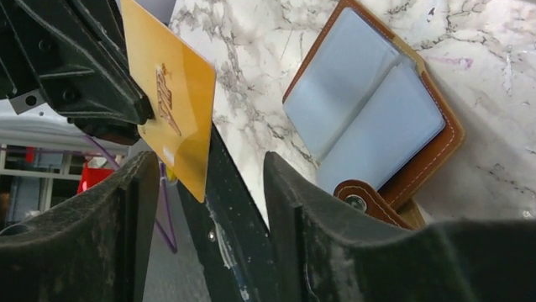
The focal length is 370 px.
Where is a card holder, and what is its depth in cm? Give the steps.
Location: (348, 65)
Endpoints: (318, 169), (416, 52)
Span in pixels = sqrt((416 - 318)**2 + (169 - 52)**2) = 153 px
True span ~ 9.5 cm
Depth = focal length * true span / span in pixels = 370 * 9.5 / 153 = 23.0 cm
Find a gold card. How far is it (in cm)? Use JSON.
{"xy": [172, 73], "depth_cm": 13.0}
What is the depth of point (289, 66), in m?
0.324
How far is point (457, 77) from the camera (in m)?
0.188
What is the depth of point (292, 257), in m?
0.093
